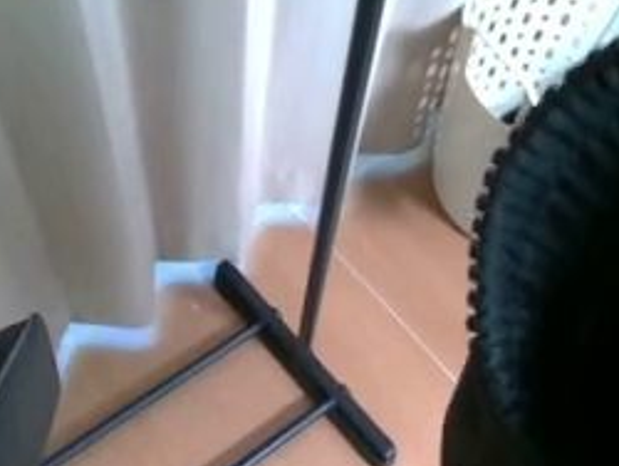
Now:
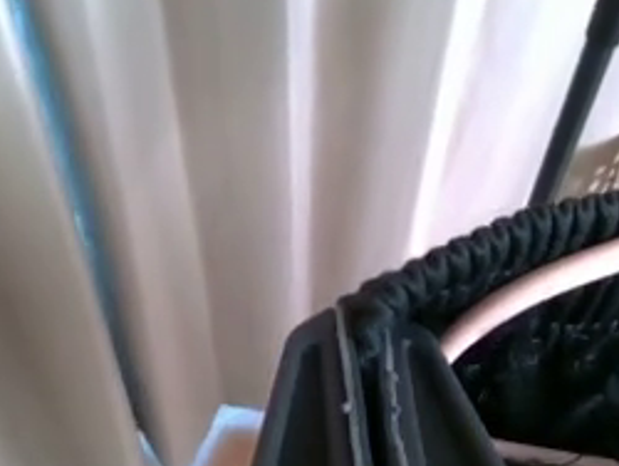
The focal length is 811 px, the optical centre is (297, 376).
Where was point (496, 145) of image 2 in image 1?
[323, 28]
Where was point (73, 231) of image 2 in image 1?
out of view
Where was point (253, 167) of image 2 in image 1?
[55, 60]
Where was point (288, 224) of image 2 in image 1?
[105, 123]
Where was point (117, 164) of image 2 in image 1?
out of view
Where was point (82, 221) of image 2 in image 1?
out of view
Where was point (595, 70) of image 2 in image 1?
out of view
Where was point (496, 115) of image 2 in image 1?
out of view
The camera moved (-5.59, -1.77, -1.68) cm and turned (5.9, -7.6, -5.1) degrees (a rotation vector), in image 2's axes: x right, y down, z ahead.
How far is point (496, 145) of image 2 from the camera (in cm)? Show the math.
Match in image 1: (323, 28)
Lens distortion: small
Corrected for the turn = (323, 28) rotated by (-5.9, 7.6, 5.1) degrees = (455, 127)
Disparity in x = 455 − 496 = -41 px
Pixels from centre = 455 − 297 = 158 px
Depth = (focal length × move right − pixels from centre × move ahead) / disparity = (811 × (-5.59) − 158 × (-1.68)) / (-41) = (-4533.49 − (-265.44)) / (-41) = -4268.05 / (-41) = 104.1 cm
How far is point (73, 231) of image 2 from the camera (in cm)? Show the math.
Match in image 1: out of view, so can't triangulate
Estimated depth ≈ 74.9 cm
